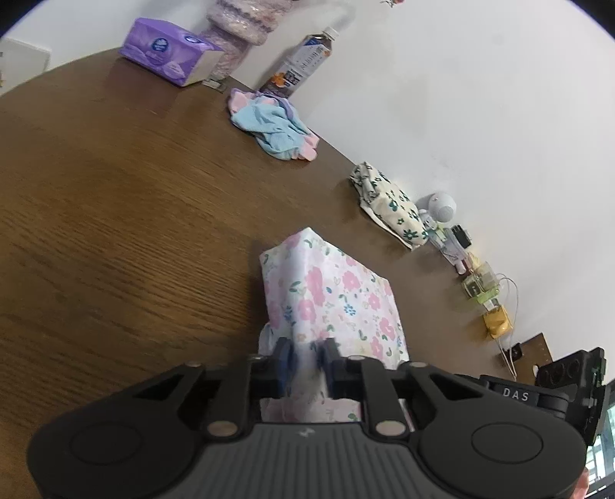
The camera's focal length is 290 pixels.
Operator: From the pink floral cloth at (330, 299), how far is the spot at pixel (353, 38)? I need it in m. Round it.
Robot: 0.60 metres.
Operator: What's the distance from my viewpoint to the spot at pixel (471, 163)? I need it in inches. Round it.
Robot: 27 inches.
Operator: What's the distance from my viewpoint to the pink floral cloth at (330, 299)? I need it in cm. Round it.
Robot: 20 centimetres.
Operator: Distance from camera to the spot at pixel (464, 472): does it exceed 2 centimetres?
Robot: Yes.
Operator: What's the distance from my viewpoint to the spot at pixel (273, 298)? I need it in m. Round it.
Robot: 0.19 metres.
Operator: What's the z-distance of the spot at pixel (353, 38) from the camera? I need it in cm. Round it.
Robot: 45 centimetres.
